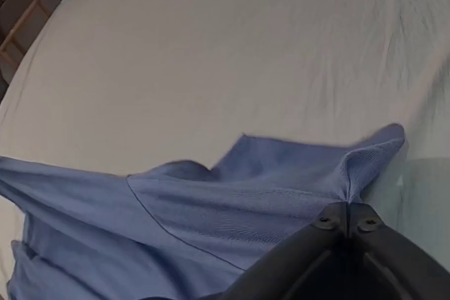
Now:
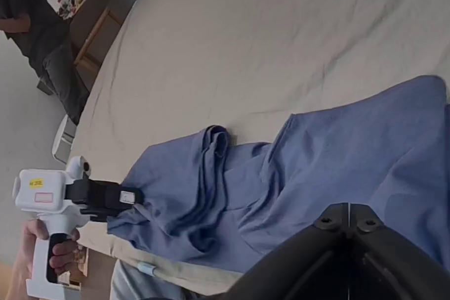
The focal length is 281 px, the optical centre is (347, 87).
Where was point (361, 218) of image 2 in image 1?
on the gripper
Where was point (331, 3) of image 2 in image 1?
[182, 149]
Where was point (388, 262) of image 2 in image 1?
on the gripper
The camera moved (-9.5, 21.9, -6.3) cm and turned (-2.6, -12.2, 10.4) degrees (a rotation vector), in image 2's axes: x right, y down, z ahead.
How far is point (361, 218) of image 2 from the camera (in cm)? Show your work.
Match in image 1: it moves with the camera, so can't triangulate
Estimated depth ≈ 9.3 cm
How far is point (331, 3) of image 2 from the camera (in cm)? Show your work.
Match in image 1: (182, 149)
Lens distortion: too large to triangulate
Estimated depth ≈ 40.8 cm
